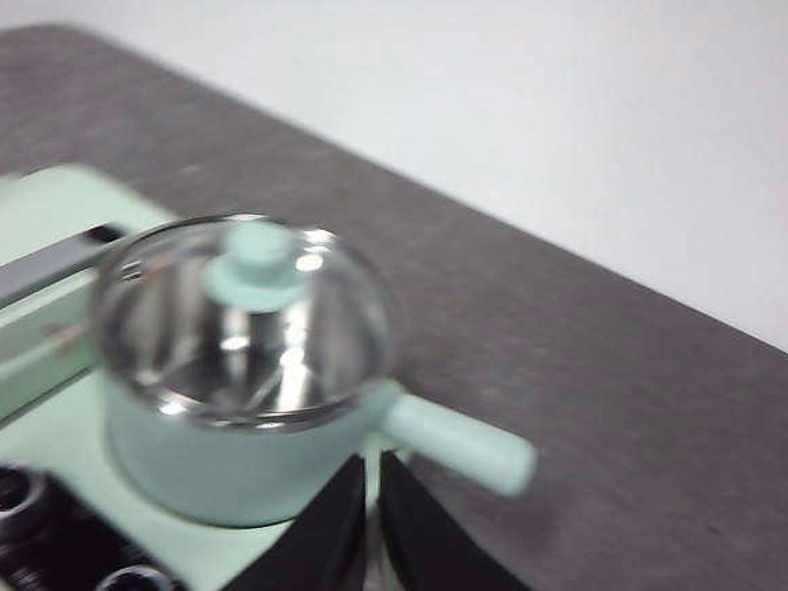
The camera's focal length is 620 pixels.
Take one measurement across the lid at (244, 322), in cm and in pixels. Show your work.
Physical size ~ 15.2 cm
Edge pixels: (93, 322), (396, 322)
Size in the image = 396 - 93 = 303 px
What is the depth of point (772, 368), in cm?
62.1
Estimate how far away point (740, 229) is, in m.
0.612
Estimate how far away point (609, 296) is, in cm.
66.3
